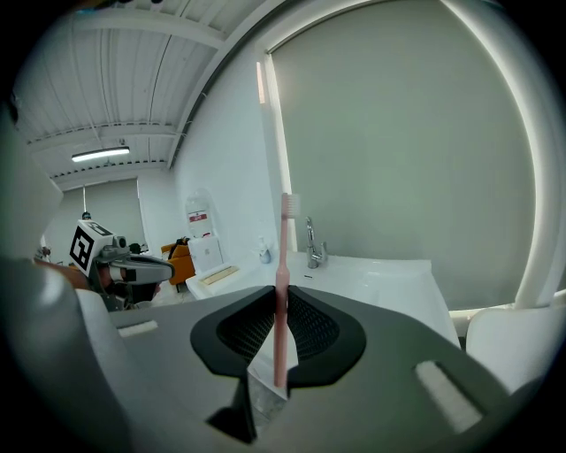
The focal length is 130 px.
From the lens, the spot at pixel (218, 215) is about 1.3 meters away.
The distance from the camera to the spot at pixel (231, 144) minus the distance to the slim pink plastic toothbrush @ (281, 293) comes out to 0.8 meters.
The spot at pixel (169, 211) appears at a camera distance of 2.9 meters.
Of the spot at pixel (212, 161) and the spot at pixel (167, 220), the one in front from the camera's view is the spot at pixel (212, 161).
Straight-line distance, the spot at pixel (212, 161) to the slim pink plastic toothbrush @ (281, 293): 1.5 meters.
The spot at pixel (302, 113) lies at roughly 0.7 meters from the camera.
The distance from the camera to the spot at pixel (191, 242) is 1.3 meters.
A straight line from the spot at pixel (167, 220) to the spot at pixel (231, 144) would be 3.3 meters long.
